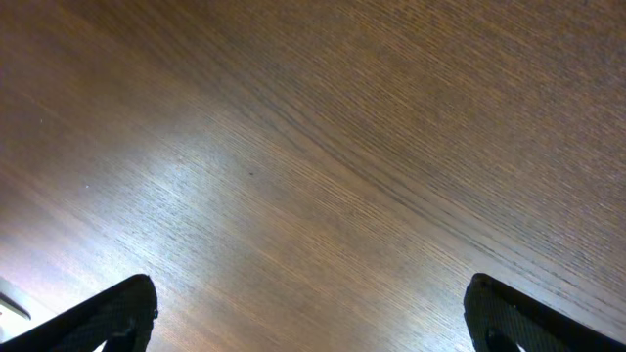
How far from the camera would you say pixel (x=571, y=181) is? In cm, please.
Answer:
From the lens, pixel (x=571, y=181) is about 18.9 cm away.
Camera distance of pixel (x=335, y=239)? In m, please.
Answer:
From the lens, pixel (x=335, y=239) is about 0.250 m away.
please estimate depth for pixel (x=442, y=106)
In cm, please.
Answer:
The camera sees pixel (x=442, y=106) at a depth of 19.6 cm.
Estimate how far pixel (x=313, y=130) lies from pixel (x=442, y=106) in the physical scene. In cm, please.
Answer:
A straight line from pixel (x=442, y=106) to pixel (x=313, y=130) would be 8.6 cm long.
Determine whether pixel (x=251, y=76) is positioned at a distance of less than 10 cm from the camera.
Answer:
no
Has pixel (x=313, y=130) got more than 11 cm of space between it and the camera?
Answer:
yes
